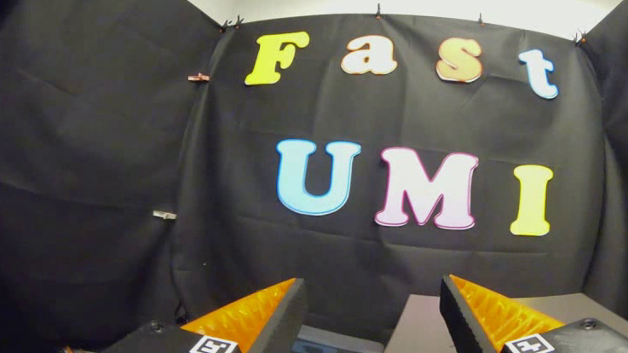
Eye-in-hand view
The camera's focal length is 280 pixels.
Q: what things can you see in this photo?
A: there are colorful cut-out letters on a dark backdrop, some small clips, two gripper fingers with square markers, and a pale boxy surface at the lower right.
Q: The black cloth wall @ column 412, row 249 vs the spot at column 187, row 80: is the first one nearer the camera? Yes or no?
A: Yes
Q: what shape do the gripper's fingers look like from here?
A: roughly triangular wedges
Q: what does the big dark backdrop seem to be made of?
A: black cloth or fabric
